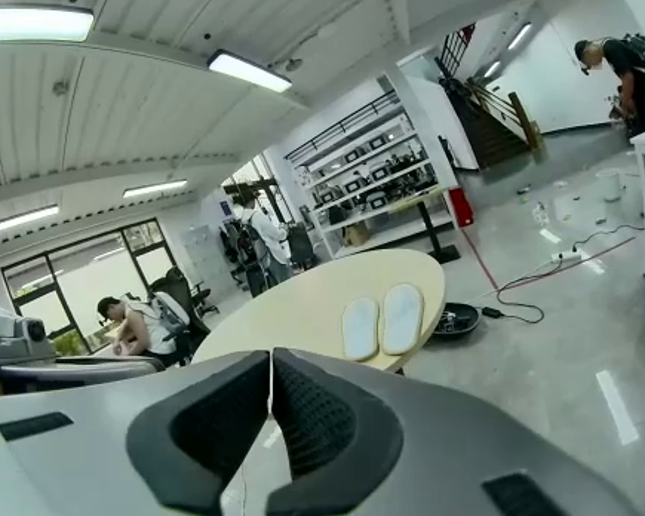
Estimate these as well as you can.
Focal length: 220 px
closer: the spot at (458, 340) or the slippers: The slippers
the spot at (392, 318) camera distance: 0.57 m
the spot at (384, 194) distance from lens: 3.51 m
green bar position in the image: Not visible
